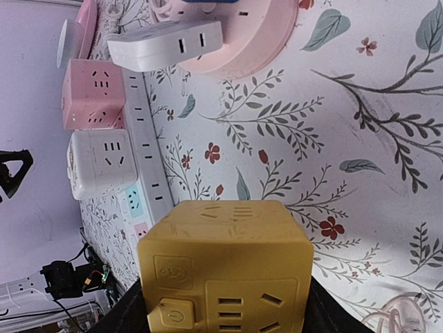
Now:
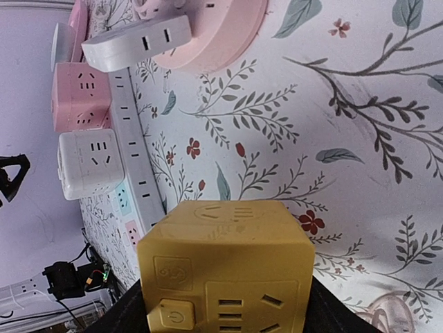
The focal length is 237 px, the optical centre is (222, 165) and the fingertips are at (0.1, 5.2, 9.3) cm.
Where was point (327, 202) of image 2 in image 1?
[347, 210]
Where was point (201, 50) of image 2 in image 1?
[233, 58]
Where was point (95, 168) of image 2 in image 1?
[108, 169]
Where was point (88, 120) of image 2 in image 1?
[100, 119]
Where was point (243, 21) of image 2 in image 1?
[273, 31]
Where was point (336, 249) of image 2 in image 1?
[354, 253]
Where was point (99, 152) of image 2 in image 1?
[112, 153]
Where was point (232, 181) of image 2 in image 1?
[252, 187]
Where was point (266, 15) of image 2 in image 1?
[295, 27]
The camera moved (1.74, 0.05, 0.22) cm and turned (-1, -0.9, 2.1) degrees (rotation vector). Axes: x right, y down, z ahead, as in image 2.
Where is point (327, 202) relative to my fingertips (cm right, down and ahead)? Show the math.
In image 1: (347, 210)
Lens distortion: too large to triangulate
Depth ≈ 11.3 cm
Right of the camera ≈ 5.4 cm
Down from the camera ≈ 1.9 cm
From the fingertips = (right, down, depth) - fingertips = (5.4, 1.9, 11.3) - (0.1, 5.2, 9.3) = (5.3, -3.3, 2.0) cm
Would the fingertips close on that exact spot? no
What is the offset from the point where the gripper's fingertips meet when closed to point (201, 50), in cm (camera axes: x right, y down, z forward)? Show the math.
In image 1: (233, 58)
Lens distortion: noticeable, but triangulation still works here
Without the rotation = (233, 58) rotated by (1, 0.9, -2.1) degrees = (233, 52)
Shift in x = 233 - 201 = 32 px
Pixels from centre = 233 - 222 = 11 px
Depth = (focal length × move right - pixels from centre × move ahead) / shift = (237 × 1.74 - 11 × 0.22) / 32 = (412.38 - 2.42) / 32 = 409.96 / 32 = 12.8 cm
Right of the camera ≈ -1.2 cm
Down from the camera ≈ -6.7 cm
From the fingertips = (right, down, depth) - fingertips = (-1.2, -6.7, 12.8) - (0.1, 5.2, 9.3) = (-1.3, -11.9, 3.5) cm
Would the fingertips close on that exact spot? no
